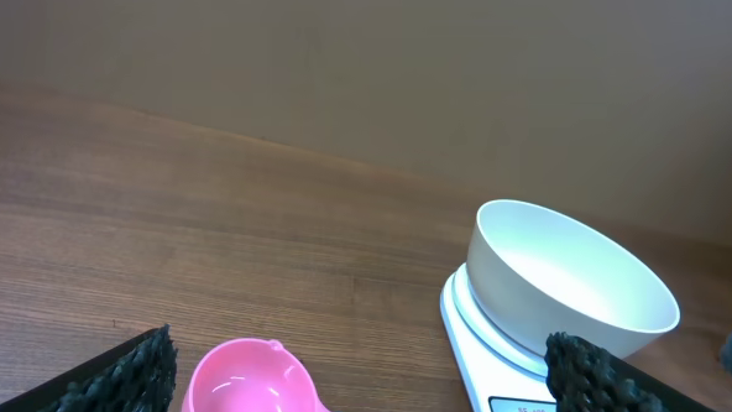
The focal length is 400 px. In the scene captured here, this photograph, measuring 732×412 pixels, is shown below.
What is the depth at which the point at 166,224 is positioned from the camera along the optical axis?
1.228 ft

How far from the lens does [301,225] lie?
437 mm

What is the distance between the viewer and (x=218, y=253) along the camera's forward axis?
0.36 meters

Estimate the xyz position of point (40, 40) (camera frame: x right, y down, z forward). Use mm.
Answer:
(-413, -210, 511)

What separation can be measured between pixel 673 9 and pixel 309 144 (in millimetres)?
547

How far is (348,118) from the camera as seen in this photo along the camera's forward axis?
23.43 inches

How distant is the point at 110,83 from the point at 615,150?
771 millimetres

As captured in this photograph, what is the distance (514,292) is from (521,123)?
0.41m

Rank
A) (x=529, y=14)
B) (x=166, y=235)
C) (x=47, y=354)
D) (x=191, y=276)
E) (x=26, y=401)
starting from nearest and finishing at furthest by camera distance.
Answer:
(x=26, y=401) < (x=47, y=354) < (x=191, y=276) < (x=166, y=235) < (x=529, y=14)

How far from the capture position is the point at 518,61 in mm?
572

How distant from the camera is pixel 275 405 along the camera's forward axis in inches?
9.42

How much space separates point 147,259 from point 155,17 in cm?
34.4

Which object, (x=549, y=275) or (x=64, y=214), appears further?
(x=549, y=275)

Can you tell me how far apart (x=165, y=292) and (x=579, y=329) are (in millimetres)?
301

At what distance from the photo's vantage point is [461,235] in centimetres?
52.1

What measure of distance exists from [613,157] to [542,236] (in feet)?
1.23

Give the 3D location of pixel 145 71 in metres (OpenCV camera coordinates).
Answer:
(-0.296, -0.181, 0.540)

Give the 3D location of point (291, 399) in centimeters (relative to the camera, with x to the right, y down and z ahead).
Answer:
(-4.5, 11.6, 23.8)

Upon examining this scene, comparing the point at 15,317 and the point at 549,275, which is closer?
the point at 15,317

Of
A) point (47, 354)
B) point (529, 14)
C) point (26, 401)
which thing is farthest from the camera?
point (529, 14)

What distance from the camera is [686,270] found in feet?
2.08

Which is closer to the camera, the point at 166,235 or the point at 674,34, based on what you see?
the point at 166,235

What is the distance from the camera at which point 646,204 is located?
72.1 centimetres
